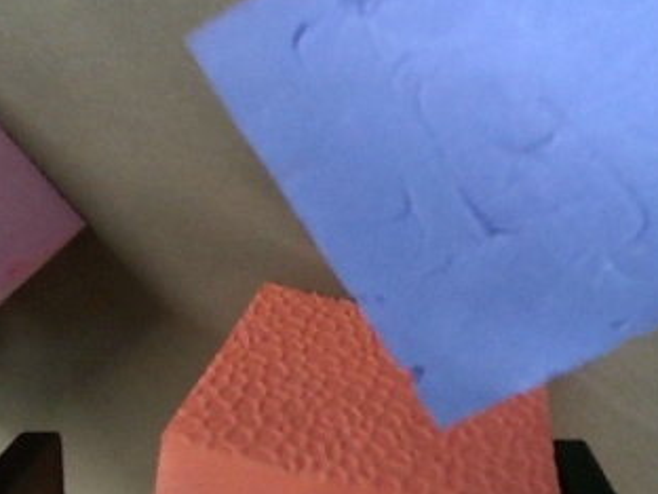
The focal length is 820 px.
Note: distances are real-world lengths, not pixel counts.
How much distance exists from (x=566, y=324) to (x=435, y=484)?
0.032 meters

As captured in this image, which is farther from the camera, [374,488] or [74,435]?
[74,435]

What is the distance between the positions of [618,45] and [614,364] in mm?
96

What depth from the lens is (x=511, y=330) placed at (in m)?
0.100

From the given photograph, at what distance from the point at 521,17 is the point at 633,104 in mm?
16

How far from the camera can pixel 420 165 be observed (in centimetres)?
9.6

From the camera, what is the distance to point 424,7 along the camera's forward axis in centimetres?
9.1

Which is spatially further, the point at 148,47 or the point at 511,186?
the point at 148,47

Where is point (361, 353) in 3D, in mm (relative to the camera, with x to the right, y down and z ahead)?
(6, 19, 147)

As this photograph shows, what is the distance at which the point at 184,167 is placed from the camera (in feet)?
0.561

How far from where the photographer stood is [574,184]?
93 mm

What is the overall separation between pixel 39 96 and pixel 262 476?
0.327 feet

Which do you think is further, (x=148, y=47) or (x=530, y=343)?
(x=148, y=47)

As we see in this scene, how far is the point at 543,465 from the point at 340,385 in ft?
0.111

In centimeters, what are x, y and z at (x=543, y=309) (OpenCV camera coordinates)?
(2.6, 0.7, 9.9)

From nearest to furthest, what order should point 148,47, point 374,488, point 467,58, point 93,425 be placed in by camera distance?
point 467,58 → point 374,488 → point 148,47 → point 93,425

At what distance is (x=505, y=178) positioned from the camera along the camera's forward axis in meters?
0.094

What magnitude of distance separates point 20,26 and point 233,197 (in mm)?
56

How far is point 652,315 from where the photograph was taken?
0.096 metres

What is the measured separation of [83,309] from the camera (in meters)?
0.187

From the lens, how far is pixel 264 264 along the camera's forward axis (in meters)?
0.175

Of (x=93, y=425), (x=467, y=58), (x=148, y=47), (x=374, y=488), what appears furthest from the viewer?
(x=93, y=425)

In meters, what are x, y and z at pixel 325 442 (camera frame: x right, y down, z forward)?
(0.000, 0.028, 0.121)
